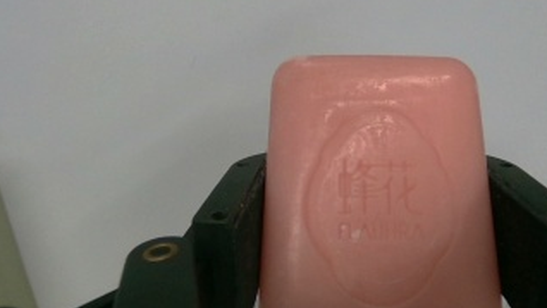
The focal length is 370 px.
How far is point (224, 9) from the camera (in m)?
0.23
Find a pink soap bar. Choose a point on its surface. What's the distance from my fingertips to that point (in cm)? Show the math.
Where the fingertips would meet: at (362, 185), depth ≈ 11.4 cm
Pink soap bar: at (379, 284), depth ≈ 7.5 cm
Forward = object depth - fingertip depth = 7.5 - 11.4 = -3.9 cm
Right of the fingertips ≈ 0.0 cm
Down from the fingertips ≈ 1.7 cm
Total distance = sqrt(forward^2 + right^2 + down^2) = sqrt((-3.9)^2 + 0.0^2 + 1.7^2) = 4.3 cm
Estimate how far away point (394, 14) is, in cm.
23.1
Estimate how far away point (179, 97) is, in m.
0.20
